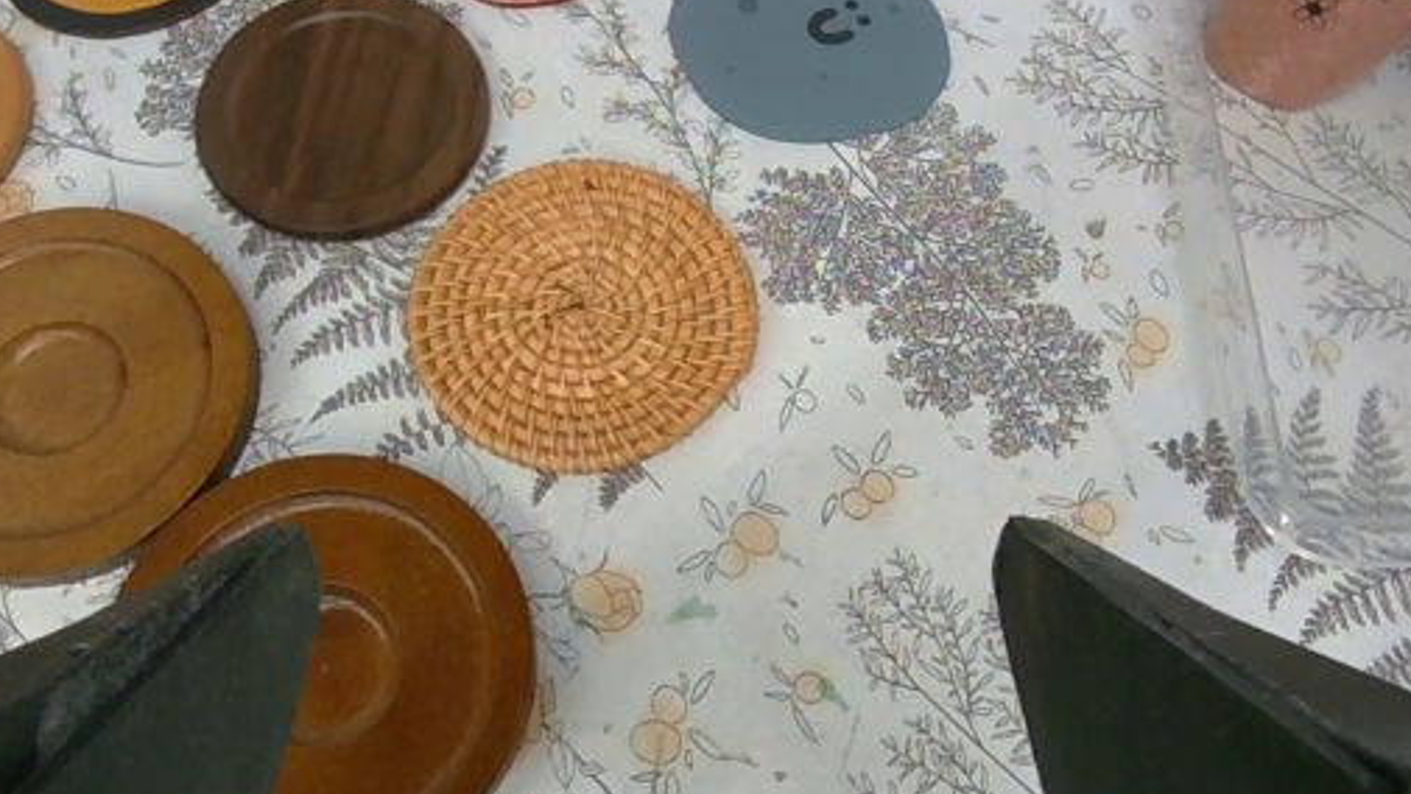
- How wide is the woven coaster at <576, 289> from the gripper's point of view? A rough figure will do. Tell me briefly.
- I'd say 10 centimeters.
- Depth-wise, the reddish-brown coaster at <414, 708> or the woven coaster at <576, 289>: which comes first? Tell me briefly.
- The reddish-brown coaster.
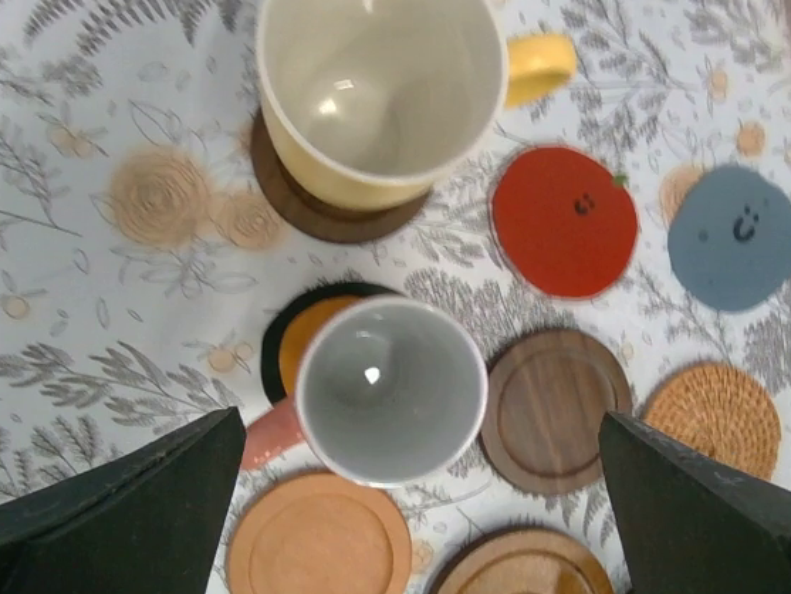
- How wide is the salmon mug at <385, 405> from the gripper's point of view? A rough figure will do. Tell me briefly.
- I'd say 7 centimeters.
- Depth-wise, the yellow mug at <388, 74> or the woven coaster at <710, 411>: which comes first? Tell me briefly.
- The yellow mug.
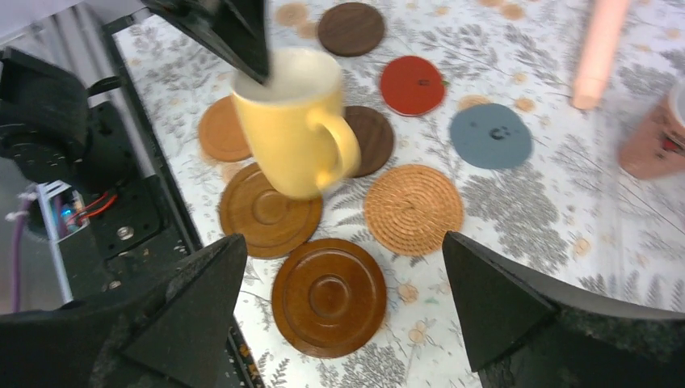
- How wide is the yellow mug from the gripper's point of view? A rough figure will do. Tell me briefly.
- I'd say 7 centimeters.
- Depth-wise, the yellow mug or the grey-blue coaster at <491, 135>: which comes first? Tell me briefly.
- The yellow mug.
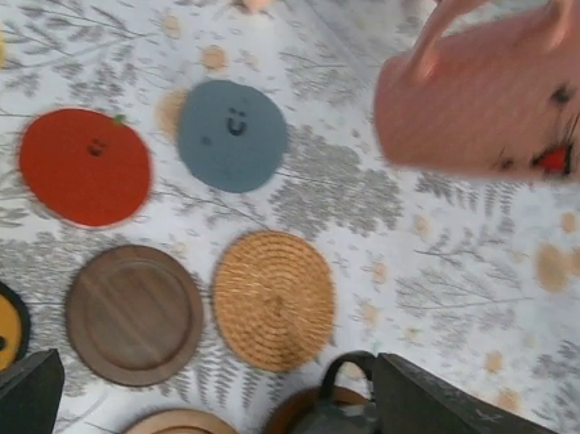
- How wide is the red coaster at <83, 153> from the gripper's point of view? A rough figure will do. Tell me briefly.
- I'd say 8 centimeters.
